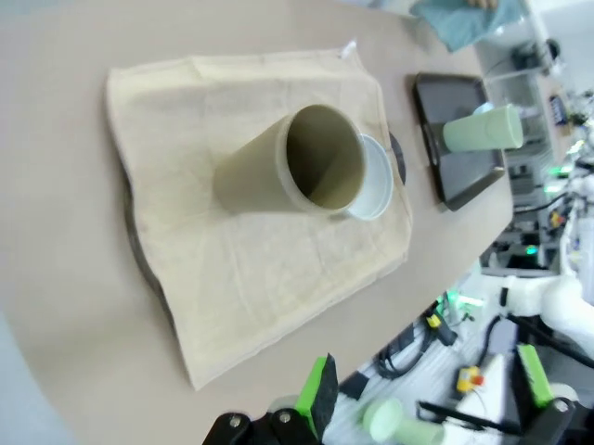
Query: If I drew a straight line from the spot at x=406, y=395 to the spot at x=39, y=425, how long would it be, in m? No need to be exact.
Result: 0.86 meters
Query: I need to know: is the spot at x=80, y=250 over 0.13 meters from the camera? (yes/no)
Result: yes
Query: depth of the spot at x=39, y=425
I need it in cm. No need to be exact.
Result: 24 centimeters
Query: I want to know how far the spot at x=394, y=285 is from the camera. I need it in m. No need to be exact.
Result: 0.58 meters
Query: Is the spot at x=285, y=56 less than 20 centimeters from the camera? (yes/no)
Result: no
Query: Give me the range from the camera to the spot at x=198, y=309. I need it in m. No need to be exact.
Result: 0.36 meters
